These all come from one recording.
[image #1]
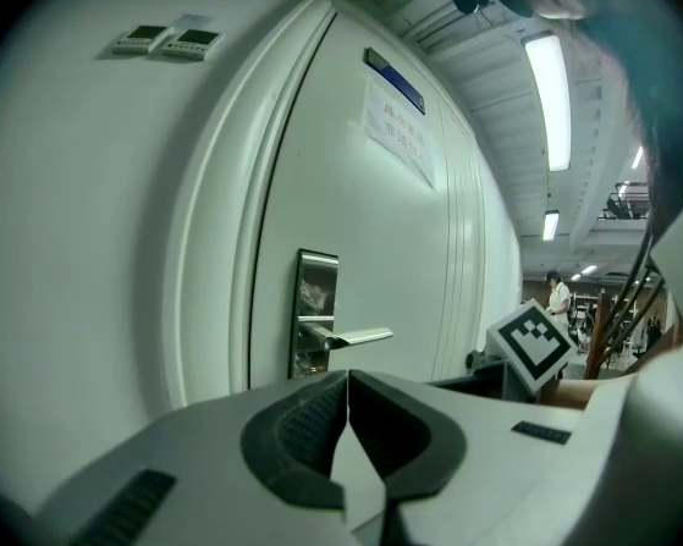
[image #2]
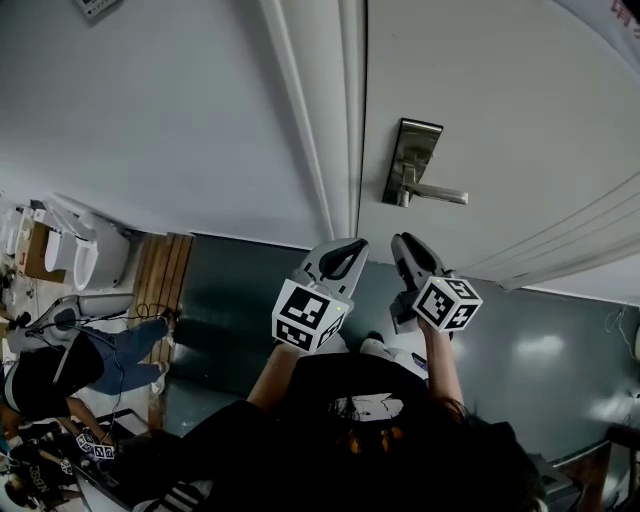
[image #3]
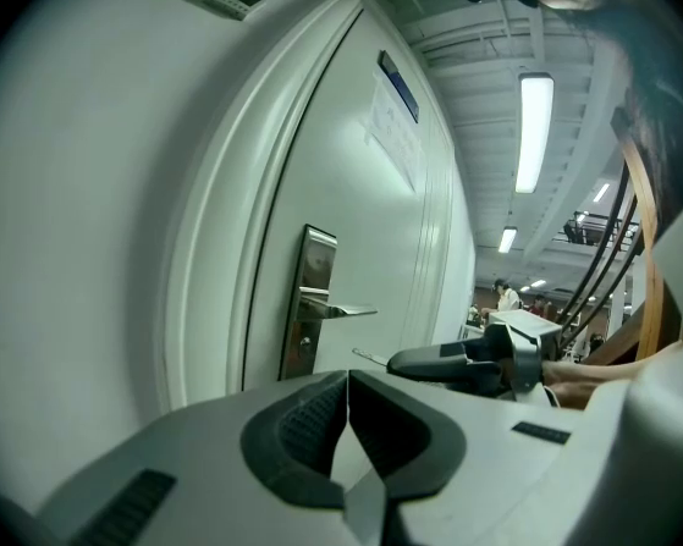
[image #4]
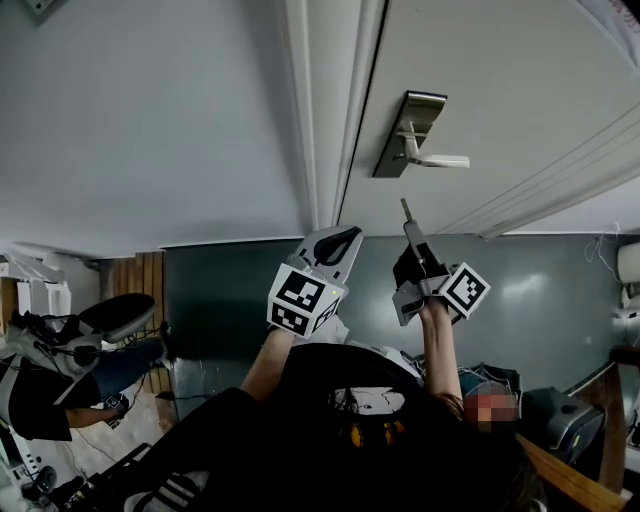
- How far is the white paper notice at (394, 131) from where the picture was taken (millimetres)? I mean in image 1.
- About 411 mm
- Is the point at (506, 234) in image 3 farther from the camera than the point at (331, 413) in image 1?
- Yes
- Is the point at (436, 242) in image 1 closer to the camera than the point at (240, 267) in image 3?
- No
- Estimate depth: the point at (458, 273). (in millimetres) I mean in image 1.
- About 633 mm
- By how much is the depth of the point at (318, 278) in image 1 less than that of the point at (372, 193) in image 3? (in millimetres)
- 125 mm
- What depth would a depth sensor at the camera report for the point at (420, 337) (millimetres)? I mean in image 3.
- About 842 mm
